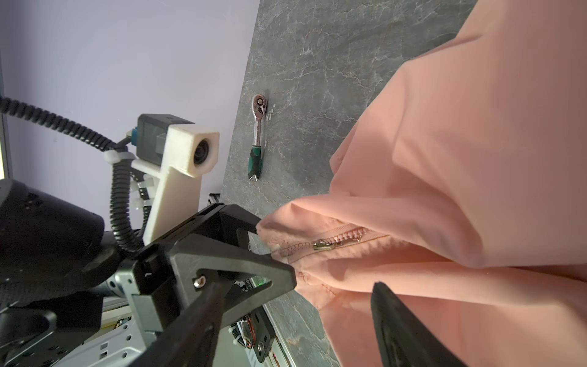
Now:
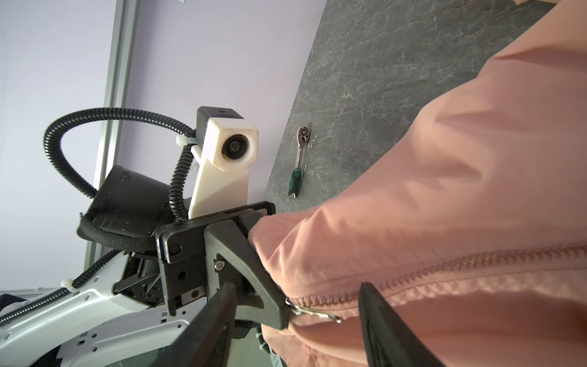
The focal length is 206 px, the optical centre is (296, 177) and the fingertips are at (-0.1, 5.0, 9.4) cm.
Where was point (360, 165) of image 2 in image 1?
[327, 137]
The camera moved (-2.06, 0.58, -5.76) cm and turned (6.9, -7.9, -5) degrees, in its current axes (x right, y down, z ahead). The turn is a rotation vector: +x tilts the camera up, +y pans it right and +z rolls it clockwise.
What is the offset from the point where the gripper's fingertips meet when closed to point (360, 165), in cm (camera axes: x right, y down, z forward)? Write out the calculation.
Same point in image 1: (327, 137)
Lens distortion: small
Without the rotation = (327, 137) rotated by (-6.9, 7.9, 5) degrees = (359, 166)
Shift in x = 359 − 360 = -1 px, too small to triangulate
Depth ≈ 32.4 cm
Right of the camera ≈ 10.1 cm
Down from the camera ≈ -1.6 cm
Offset = (right, down, depth) − fingertips = (10.1, -1.6, 32.4) − (-0.1, 5.0, 9.4) = (10.2, -6.6, 23.0) cm
Would the fingertips close on that exact spot? no
